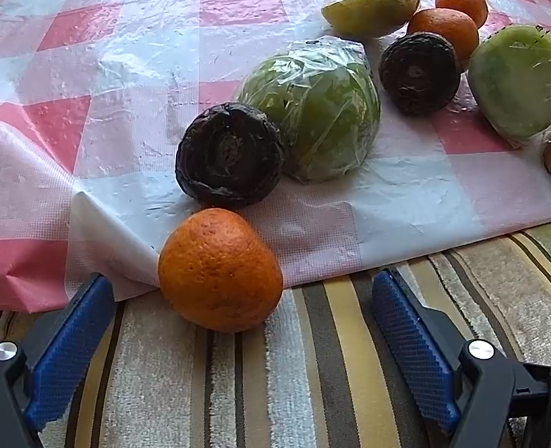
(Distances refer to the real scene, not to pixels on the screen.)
Pixel x=541, y=151 and pixel x=368, y=385 are 165mm apart.
Pixel x=543, y=232 and pixel x=399, y=407 differ in depth, and the closer of them is pixel x=399, y=407.
Seen from the camera, pixel x=368, y=385 lies at a depth of 96mm.
Between pixel x=541, y=151 and pixel x=37, y=372, the nearer to the camera turns out to be pixel x=37, y=372.
In camera coordinates, pixel x=203, y=430 has a depth of 89mm.
Looking through the camera, pixel x=199, y=325 is about 111mm away.
As the crow flies, pixel x=37, y=372 to pixel x=543, y=232 is 194mm.
